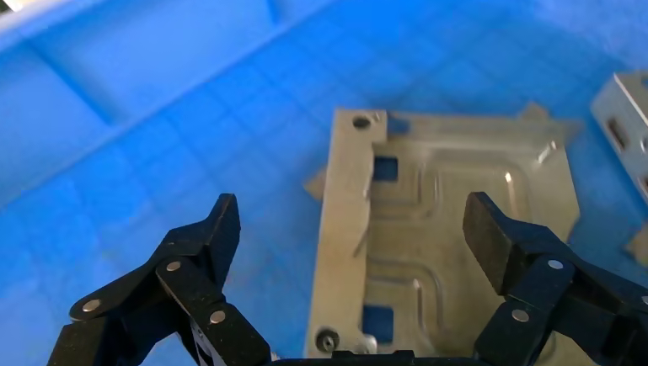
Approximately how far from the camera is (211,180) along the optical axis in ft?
0.842

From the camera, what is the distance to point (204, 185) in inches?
10.04

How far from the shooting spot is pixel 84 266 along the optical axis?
23.5 centimetres

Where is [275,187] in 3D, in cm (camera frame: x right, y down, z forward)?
(-3.2, 0.3, 24.6)

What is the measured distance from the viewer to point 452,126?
0.226m

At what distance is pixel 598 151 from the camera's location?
23.3 centimetres

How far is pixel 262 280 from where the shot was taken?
0.213 m

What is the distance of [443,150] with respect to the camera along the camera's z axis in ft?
0.747

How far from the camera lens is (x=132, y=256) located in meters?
0.233

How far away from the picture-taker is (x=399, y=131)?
231 mm
